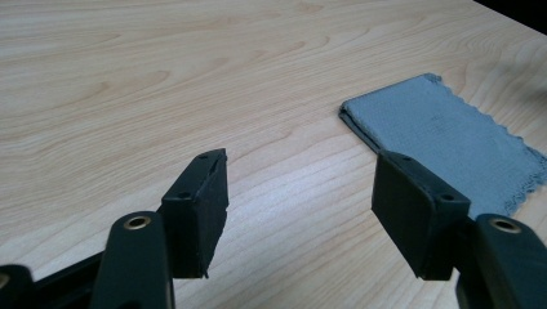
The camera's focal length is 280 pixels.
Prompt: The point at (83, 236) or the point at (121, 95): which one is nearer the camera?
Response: the point at (83, 236)

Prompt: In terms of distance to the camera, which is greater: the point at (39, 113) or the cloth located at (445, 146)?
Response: the cloth located at (445, 146)

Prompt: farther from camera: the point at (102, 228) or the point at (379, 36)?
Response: the point at (379, 36)

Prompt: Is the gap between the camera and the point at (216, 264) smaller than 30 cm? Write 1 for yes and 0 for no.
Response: 1

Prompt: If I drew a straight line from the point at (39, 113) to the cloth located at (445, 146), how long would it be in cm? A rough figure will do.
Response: ~27 cm

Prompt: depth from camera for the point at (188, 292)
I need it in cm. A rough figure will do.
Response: ~12 cm

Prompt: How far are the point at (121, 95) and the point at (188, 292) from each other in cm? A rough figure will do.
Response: ~14 cm

